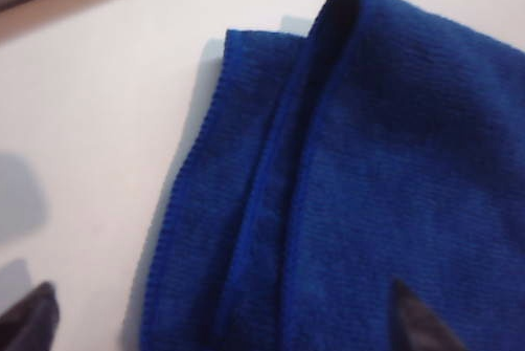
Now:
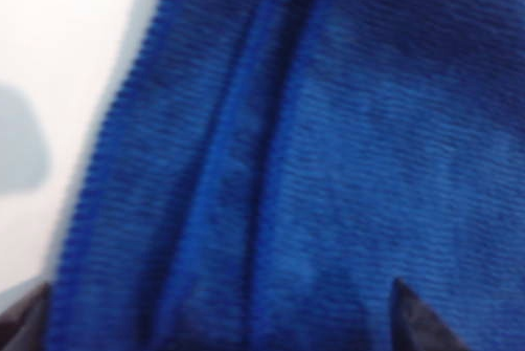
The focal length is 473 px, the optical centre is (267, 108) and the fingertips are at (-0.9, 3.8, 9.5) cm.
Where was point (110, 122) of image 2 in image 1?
[179, 181]
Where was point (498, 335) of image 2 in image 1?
out of view
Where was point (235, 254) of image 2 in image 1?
[269, 278]
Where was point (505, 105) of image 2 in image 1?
[475, 168]
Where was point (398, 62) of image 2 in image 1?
[387, 136]
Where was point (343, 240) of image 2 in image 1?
[349, 271]
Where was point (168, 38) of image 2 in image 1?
[218, 122]
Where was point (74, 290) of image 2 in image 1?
[157, 301]
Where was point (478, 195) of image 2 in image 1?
[458, 239]
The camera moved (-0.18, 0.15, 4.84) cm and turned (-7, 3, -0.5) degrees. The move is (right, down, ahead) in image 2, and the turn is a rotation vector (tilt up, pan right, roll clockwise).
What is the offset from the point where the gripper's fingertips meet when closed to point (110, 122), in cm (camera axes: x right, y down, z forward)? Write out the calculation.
Same point in image 1: (179, 181)
Lens distortion: small
With the camera's turn undone = (179, 181) rotated by (7, -3, 0.5) degrees = (154, 122)
Parallax in x = 154 - 110 = 44 px
Pixels from centre = 154 - 267 = -113 px
Depth = (focal length * move right - pixels from centre * move ahead) / parallax = (473 * (-0.18) - (-113) * 4.84) / 44 = (-85.14 - (-546.92)) / 44 = 461.78 / 44 = 10.5 cm
Right of the camera = (x - centre x) * depth / focal length = (110 - 267) * 10.5 / 473 = -3.5 cm
Down from the camera = (y - centre y) * depth / focal length = (122 - 108) * 10.5 / 473 = 0.3 cm
From the fingertips = (right, down, depth) - fingertips = (-3.5, 0.3, 10.5) - (-0.9, 3.8, 9.5) = (-2.6, -3.5, 1.0) cm
Would closing now pinch that exact spot? no
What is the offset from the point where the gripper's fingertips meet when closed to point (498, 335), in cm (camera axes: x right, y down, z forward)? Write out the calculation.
Same point in image 1: out of view, so can't triangulate
Depth by eye ≈ 13.1 cm
Right of the camera = (x - centre x) * depth / focal length = (498 - 267) * 13.1 / 473 = 6.4 cm
Down from the camera = (y - centre y) * depth / focal length = (335 - 108) * 13.1 / 473 = 6.3 cm
From the fingertips = (right, down, depth) - fingertips = (6.4, 6.3, 13.1) - (-0.9, 3.8, 9.5) = (7.3, 2.5, 3.6) cm
Would closing now pinch that exact spot? no
